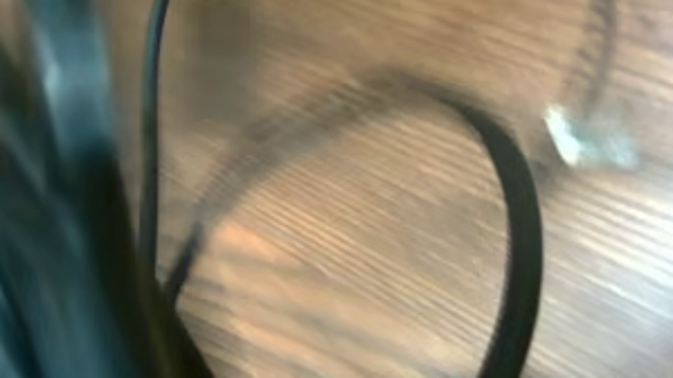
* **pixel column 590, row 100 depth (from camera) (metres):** 0.254
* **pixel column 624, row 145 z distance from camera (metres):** 0.248
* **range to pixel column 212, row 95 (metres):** 0.346
